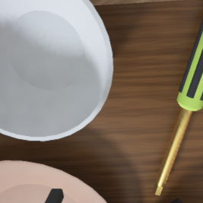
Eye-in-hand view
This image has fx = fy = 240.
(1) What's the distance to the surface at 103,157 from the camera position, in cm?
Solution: 20.5
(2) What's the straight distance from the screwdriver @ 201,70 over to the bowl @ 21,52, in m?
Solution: 0.125
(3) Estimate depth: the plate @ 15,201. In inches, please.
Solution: 9.2
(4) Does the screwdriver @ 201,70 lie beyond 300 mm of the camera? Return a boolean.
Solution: false
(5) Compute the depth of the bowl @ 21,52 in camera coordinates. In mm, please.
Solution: 183
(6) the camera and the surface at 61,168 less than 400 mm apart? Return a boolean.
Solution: true
